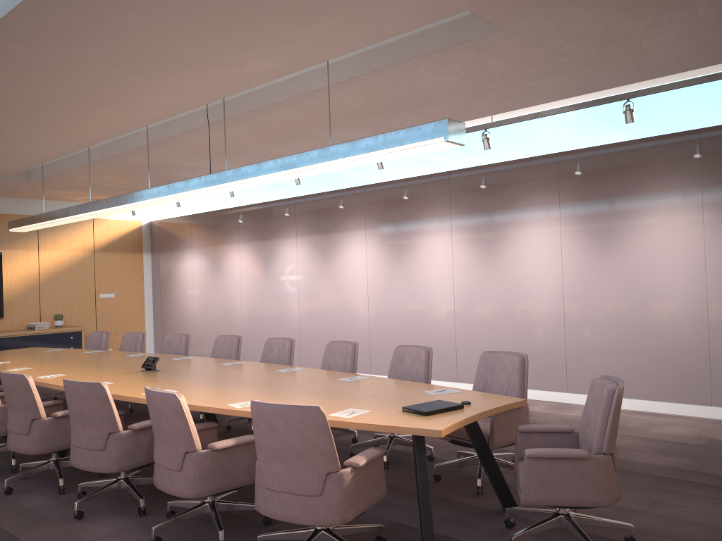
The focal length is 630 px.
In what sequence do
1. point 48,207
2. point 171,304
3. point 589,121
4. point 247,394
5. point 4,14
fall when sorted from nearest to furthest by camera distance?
1. point 4,14
2. point 247,394
3. point 589,121
4. point 48,207
5. point 171,304

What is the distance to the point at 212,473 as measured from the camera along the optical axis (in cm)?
373

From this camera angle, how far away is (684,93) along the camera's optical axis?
22.8 feet

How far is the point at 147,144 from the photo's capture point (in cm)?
663

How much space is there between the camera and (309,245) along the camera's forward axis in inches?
412

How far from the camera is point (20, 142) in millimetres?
6332

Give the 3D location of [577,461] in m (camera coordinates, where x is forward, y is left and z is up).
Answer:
(3.33, -1.15, -1.02)

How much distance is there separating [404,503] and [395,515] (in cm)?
23

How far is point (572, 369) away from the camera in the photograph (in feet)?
24.6

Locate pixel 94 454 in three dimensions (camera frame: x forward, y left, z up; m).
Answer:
(4.29, 1.83, -1.27)

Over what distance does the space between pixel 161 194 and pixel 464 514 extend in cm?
388

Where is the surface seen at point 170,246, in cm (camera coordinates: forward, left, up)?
(1322, 403, 51)

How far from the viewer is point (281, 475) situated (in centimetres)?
329

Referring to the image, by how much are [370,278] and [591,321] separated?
3.43 m

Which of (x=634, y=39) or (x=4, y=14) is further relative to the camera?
(x=634, y=39)

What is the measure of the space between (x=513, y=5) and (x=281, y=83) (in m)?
2.28

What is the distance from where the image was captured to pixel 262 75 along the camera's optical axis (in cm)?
457

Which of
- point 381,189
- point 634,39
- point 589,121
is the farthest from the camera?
point 381,189

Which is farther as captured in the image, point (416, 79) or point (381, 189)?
point (381, 189)

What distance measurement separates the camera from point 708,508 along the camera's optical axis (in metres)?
4.09

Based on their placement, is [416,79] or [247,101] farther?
[247,101]

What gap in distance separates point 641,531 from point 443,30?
340 centimetres

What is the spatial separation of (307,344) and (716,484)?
22.7 ft
